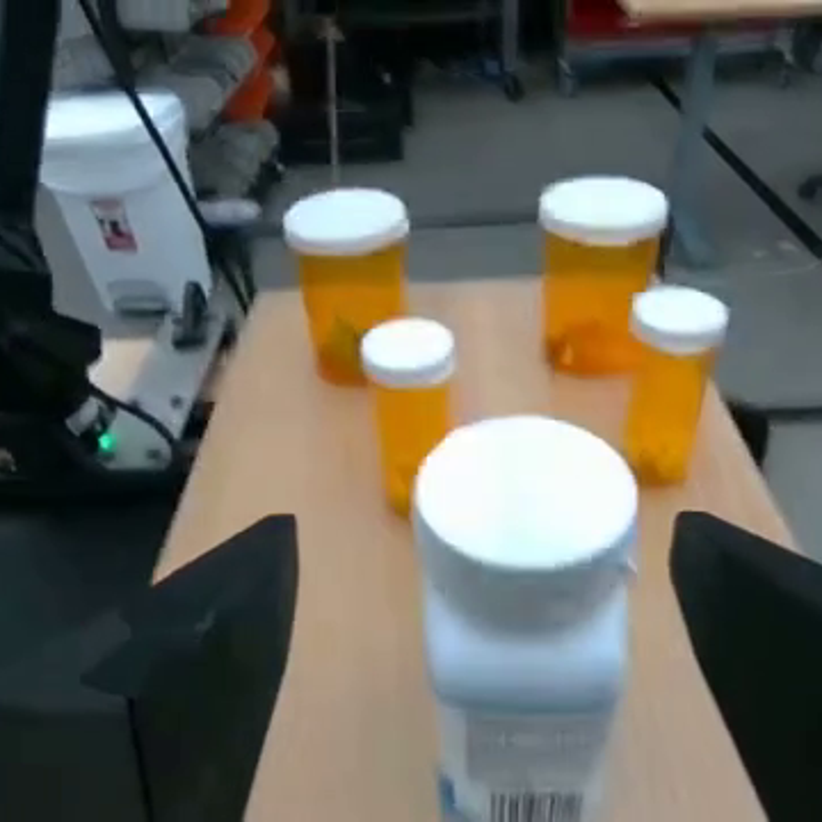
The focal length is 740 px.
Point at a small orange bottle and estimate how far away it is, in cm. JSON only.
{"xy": [679, 316], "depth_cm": 21.2}
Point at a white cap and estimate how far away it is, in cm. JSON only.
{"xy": [599, 208], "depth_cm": 25.8}
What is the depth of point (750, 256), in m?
2.438
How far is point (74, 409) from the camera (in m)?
0.449
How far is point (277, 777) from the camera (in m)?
0.173
